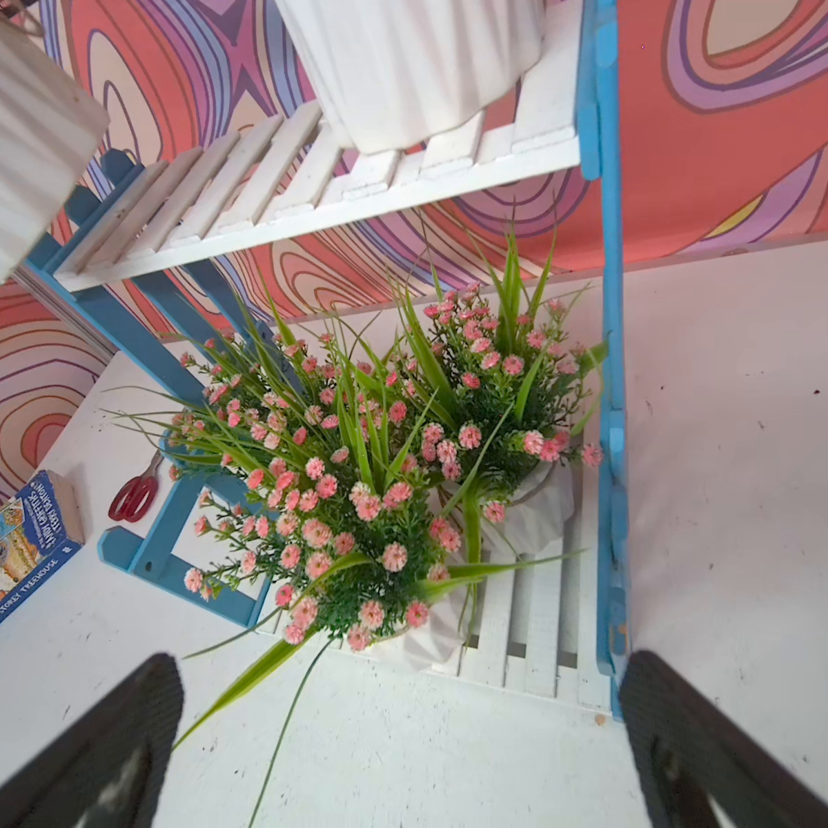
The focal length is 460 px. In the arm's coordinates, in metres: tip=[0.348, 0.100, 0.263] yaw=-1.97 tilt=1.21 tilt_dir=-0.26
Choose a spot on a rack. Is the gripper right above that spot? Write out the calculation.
Rack: pixel (168, 219)
Spot straight below the gripper: (553, 791)
Offset right in the image ≈ -0.120 m
Offset up in the image ≈ 0.200 m
Image right, in the arm's axes = (cos(yaw), sin(yaw)) = (cos(-1.97), sin(-1.97)) = (-0.389, -0.921)
Image up, in the arm's axes = (-sin(yaw), cos(yaw)) = (0.921, -0.389)
Move = offset right * image right + offset up * image up = -0.120 * (-0.389, -0.921) + 0.200 * (0.921, -0.389) = (0.231, 0.033) m
Goal = tip + move = (0.348, 0.100) + (0.231, 0.033) = (0.579, 0.133) m
Distance to move = sqrt(0.231^2 + 0.033^2) = 0.233 m
Lined up (within 0.02 m)? 0.233 >= 0.02, so no
